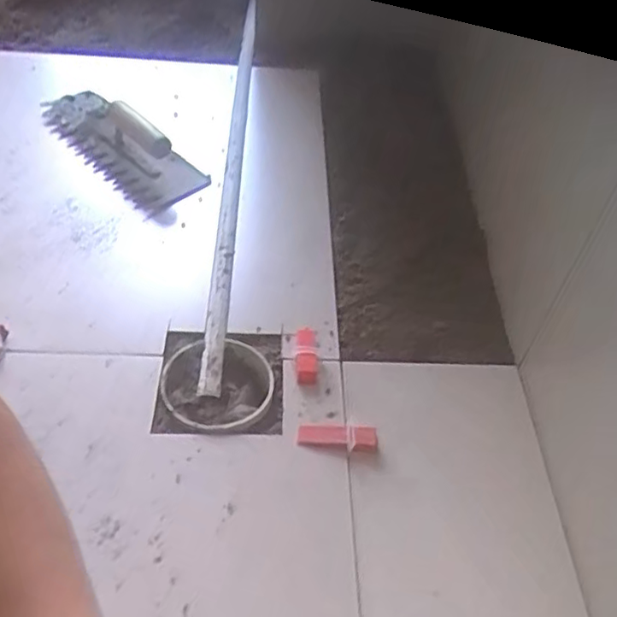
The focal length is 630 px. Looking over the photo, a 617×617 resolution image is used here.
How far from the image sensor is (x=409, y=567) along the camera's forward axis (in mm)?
513

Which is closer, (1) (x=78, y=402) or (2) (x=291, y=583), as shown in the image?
(2) (x=291, y=583)

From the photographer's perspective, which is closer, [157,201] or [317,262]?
[157,201]

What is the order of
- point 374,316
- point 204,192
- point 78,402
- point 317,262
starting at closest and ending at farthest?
1. point 78,402
2. point 374,316
3. point 204,192
4. point 317,262

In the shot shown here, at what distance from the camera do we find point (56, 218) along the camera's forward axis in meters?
0.751

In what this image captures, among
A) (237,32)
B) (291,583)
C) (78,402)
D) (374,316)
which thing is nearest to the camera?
(291,583)

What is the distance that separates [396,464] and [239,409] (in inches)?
6.30

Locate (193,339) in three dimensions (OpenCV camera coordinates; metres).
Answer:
(-0.119, 0.032, 0.652)

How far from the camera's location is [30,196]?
775 millimetres

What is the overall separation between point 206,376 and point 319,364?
0.113 meters

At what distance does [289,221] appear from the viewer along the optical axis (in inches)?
44.35

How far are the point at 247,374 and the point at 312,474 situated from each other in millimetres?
148

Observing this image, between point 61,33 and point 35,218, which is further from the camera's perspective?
point 61,33

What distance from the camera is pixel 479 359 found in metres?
0.677

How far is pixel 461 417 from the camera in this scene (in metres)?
0.635

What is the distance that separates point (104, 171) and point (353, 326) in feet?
1.198

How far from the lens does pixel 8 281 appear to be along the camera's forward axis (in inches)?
26.80

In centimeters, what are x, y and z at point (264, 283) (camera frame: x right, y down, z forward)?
(-9.2, -5.3, 132.6)

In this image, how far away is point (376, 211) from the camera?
3.068ft

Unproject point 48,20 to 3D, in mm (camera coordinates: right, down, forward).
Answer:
(-483, -535, 1173)

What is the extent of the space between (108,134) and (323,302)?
1.671 ft

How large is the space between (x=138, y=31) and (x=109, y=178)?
0.507 meters

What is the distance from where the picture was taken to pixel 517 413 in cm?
64.0
